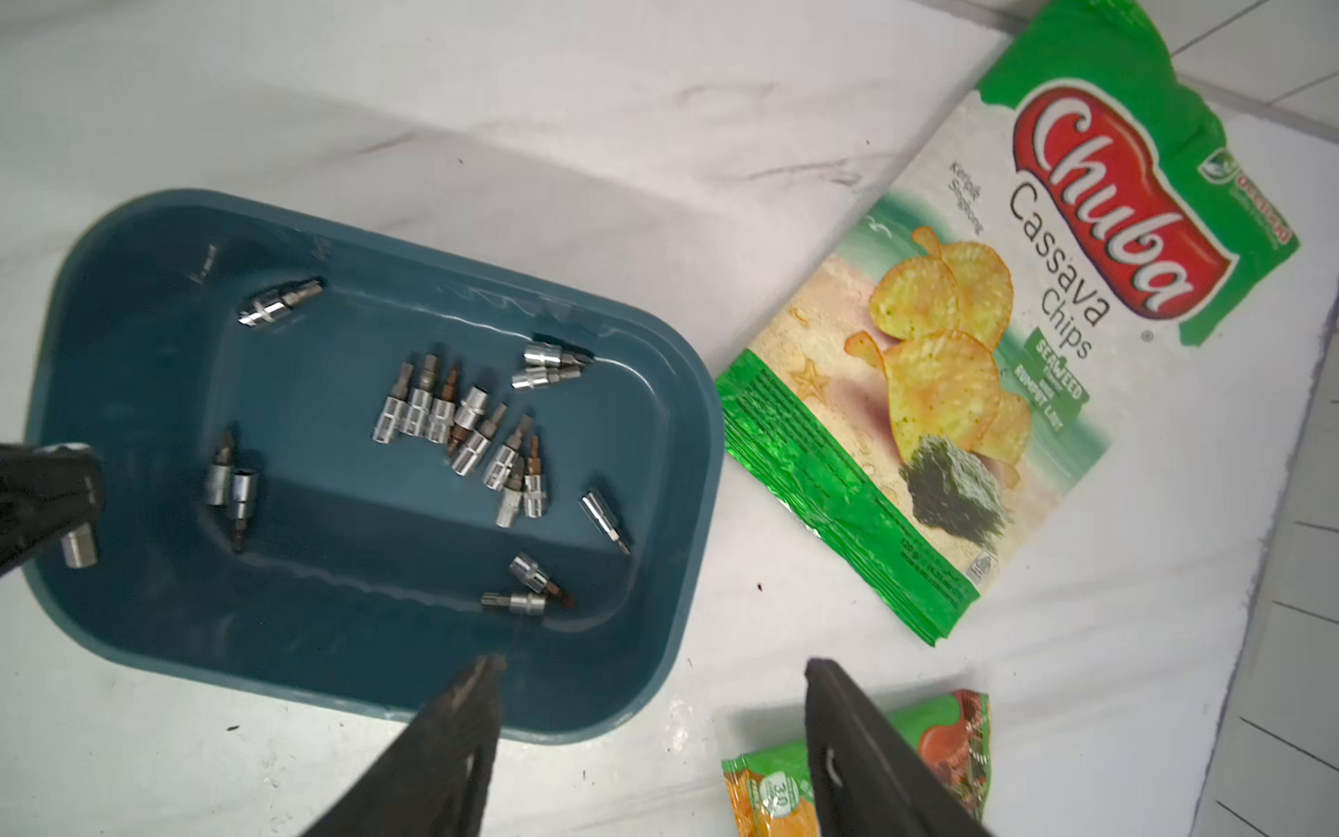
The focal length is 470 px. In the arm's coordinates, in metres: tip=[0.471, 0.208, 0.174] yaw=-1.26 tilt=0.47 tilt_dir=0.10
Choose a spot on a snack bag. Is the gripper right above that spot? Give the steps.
Snack bag: pixel (1071, 234)
Where the gripper would land: (628, 519)
Error right in the image ≈ 0.231 m
Error up in the image ≈ 0.142 m
Image right, in the arm's axes = (cos(yaw), sin(yaw)) = (cos(-1.26), sin(-1.26)) = (0.306, -0.952)
Image up, in the arm's axes = (-sin(yaw), cos(yaw)) = (0.952, 0.306)
Move = error right × image right + error up × image up = 0.231 × (0.306, -0.952) + 0.142 × (0.952, 0.306) = (0.206, -0.176) m
New position = tip + move = (0.471, 0.208) + (0.206, -0.176) = (0.677, 0.032) m
Distance to move = √(0.206² + (-0.176)²) = 0.271 m
Lined up (within 0.02 m)? 0.271 ≥ 0.02, so no
